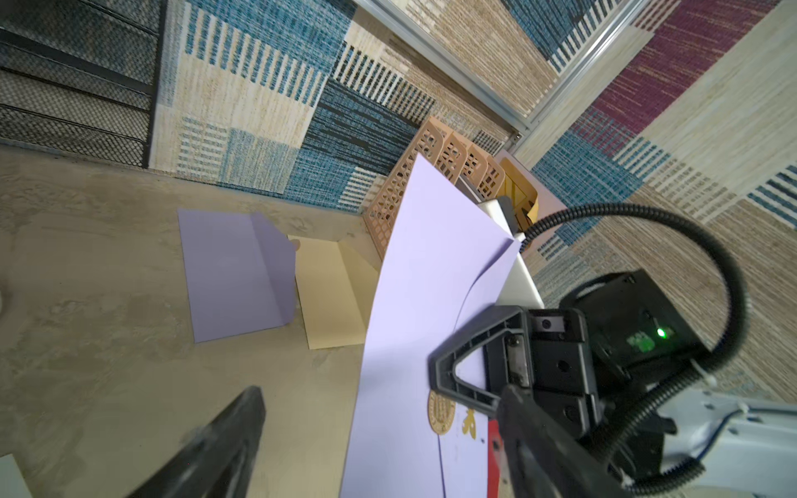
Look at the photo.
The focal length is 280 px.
Question: Trading the positions of the purple envelope located at [235, 276] and the gold seal, which of them, the purple envelope located at [235, 276] or the gold seal, moves to the right?
a: the gold seal
b: the purple envelope
Answer: b

Question: Would `dist(the gold seal) > dist(the cream envelope located at [331, 297])` evaluate to true, with dist measured from the camera?
a: yes
b: no
Answer: b

Question: If the photo is rotated 90 degrees clockwise, which ends up farther left: the gold seal or the purple envelope located at [235, 276]?
a: the purple envelope
b: the gold seal
Answer: b

Question: If crop_x is updated from the purple envelope located at [235, 276]'s center x to the gold seal's center x, does the crop move toward the left or right?
a: right
b: left
Answer: a

Question: Which way should the gripper move sideways to back away from the cream envelope located at [331, 297], right or left, from the camera's view?
a: left
b: right
Answer: b

